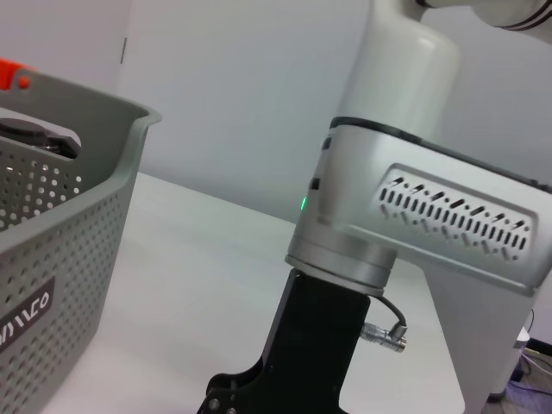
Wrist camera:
The camera's distance to the spot at pixel [121, 66] comes out to 35.4 in.
The camera depth at the spot at pixel [465, 78] is 32.7 in.
Measured from the camera, the spot at pixel [19, 106] is 17.0 in away.
The spot at pixel [216, 108] has a depth from the camera of 35.8 in.
The distance from the camera to the spot at pixel [462, 277] is 35.9 in.
The distance between the lens and the spot at pixel [325, 34] is 33.6 in.
The camera is separated from the spot at pixel [65, 92] by 16.8 in.
